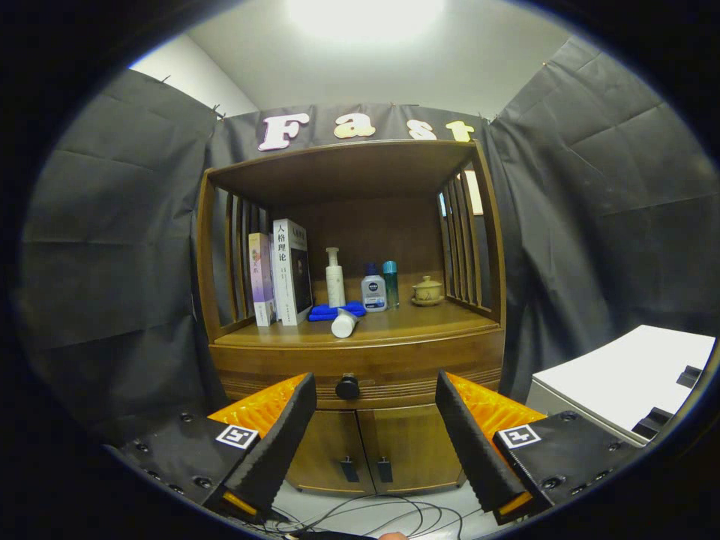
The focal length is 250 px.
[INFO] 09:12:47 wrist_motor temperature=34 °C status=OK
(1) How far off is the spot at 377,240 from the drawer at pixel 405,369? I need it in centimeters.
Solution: It's about 47.1 cm.
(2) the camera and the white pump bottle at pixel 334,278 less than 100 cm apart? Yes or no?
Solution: yes
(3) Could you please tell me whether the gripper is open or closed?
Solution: It is open.
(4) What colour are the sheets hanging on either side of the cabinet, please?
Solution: Black or dark grey.
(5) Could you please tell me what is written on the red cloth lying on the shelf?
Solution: The cloth on the shelf is actually blue, not red, and no writing can be made out on it.
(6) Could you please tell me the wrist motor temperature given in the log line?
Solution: 34 °C
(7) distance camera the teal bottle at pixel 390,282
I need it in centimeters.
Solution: Somewhere near 62.9 cm.
